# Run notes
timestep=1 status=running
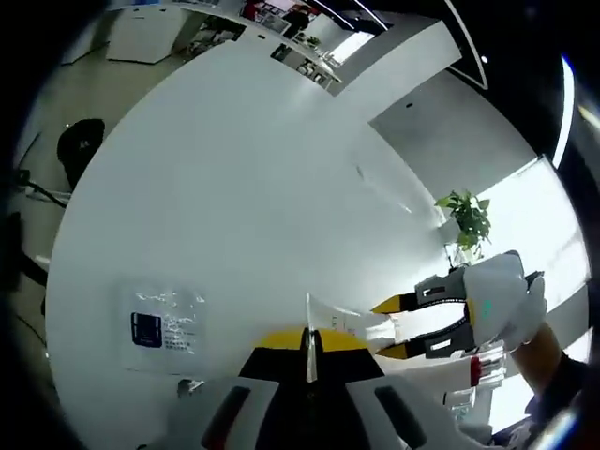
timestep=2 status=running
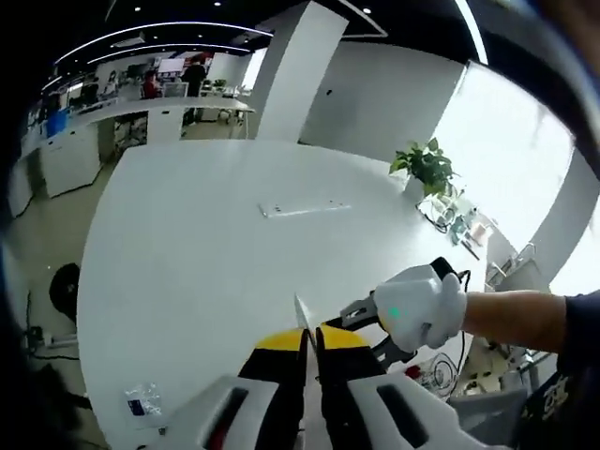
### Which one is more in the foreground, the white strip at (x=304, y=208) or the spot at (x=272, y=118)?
The white strip at (x=304, y=208)

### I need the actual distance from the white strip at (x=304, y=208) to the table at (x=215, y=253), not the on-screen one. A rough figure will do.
28 centimetres

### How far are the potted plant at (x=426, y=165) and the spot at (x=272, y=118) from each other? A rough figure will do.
212 centimetres

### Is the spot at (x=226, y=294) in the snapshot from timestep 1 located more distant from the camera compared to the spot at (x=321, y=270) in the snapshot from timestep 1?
Nope

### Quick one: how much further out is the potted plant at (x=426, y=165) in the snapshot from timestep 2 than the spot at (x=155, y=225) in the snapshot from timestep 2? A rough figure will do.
52 centimetres

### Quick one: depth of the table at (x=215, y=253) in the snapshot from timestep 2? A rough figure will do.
33 centimetres

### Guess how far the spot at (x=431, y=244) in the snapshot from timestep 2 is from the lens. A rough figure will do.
66 centimetres

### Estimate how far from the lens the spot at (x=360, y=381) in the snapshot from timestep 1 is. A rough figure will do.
6 centimetres

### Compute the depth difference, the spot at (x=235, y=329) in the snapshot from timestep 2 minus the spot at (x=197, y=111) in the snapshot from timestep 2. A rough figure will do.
-289 centimetres

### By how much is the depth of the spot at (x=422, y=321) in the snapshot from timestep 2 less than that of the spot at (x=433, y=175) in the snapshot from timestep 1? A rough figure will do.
207 centimetres

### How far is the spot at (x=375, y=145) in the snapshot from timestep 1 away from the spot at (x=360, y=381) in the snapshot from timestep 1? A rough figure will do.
83 centimetres

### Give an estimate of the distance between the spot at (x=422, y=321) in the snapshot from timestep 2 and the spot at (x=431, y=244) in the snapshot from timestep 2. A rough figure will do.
67 centimetres

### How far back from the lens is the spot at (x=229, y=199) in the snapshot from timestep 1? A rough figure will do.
18 centimetres

